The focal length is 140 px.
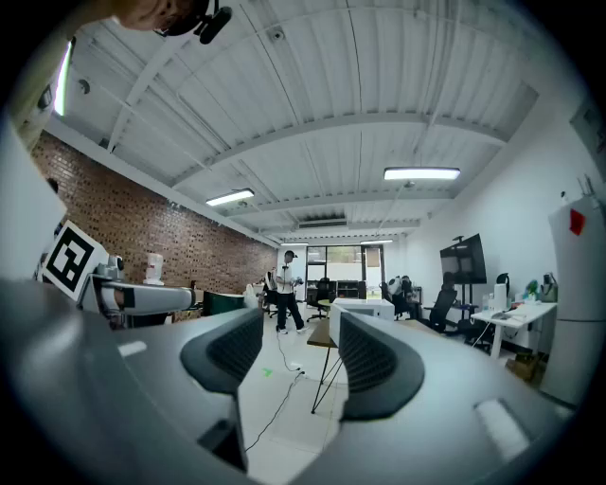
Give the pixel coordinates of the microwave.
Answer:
(369, 306)

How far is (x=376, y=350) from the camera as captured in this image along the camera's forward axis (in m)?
0.05
